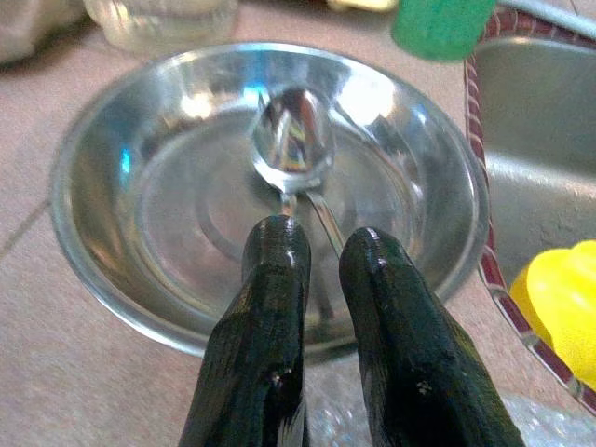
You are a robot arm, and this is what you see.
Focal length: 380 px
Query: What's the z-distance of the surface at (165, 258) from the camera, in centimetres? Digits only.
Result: 15.1
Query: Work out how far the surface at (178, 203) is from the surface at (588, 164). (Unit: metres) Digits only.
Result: 0.430
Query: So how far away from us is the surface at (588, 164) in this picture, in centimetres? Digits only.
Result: 39.4
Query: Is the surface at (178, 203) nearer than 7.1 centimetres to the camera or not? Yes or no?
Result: No
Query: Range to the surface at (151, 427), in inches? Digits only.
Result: 4.6
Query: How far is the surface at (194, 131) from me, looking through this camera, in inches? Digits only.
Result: 7.4
